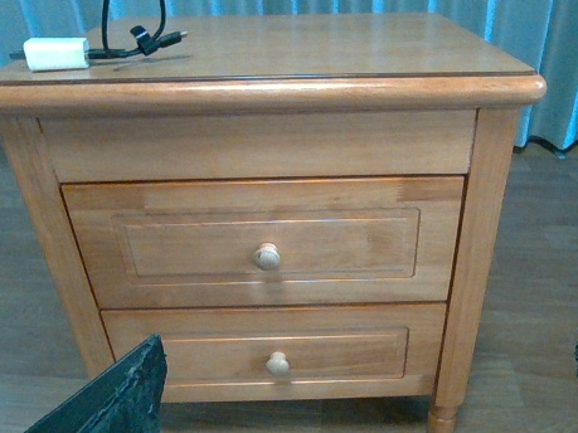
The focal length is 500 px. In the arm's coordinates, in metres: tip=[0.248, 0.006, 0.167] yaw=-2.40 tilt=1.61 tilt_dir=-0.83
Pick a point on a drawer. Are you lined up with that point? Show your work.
Drawer: at (334, 242)
Spot straight below the gripper: below the picture
Gap right in the picture ≈ -0.004 m
Gap up in the picture ≈ 0.348 m
Picture right, in the arm's axes = (cos(yaw), sin(yaw)) = (cos(-2.40), sin(-2.40)) = (-0.737, -0.675)
Picture up, in the arm's axes = (-sin(yaw), cos(yaw)) = (0.675, -0.737)
Move = gap right * picture right + gap up * picture up = -0.004 * (-0.737, -0.675) + 0.348 * (0.675, -0.737) = (0.238, -0.254) m
Target = tip + move = (0.248, 0.006) + (0.238, -0.254) = (0.486, -0.248) m
Distance to move = sqrt(0.238^2 + (-0.254)^2) = 0.348 m
Lined up (within 0.02 m)? 0.348 >= 0.02, so no
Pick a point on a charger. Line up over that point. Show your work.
Charger: at (54, 54)
Spot straight below the gripper: below the picture
Gap right in the picture ≈ -0.232 m
Gap up in the picture ≈ 0.356 m
Picture right, in the arm's axes = (cos(yaw), sin(yaw)) = (cos(-2.40), sin(-2.40)) = (-0.737, -0.675)
Picture up, in the arm's axes = (-sin(yaw), cos(yaw)) = (0.675, -0.737)
Move = gap right * picture right + gap up * picture up = -0.232 * (-0.737, -0.675) + 0.356 * (0.675, -0.737) = (0.411, -0.106) m
Target = tip + move = (0.248, 0.006) + (0.411, -0.106) = (0.659, -0.100) m
Distance to move = sqrt(0.411^2 + (-0.106)^2) = 0.424 m
Already lined up (within 0.02 m)? 0.424 >= 0.02, so no
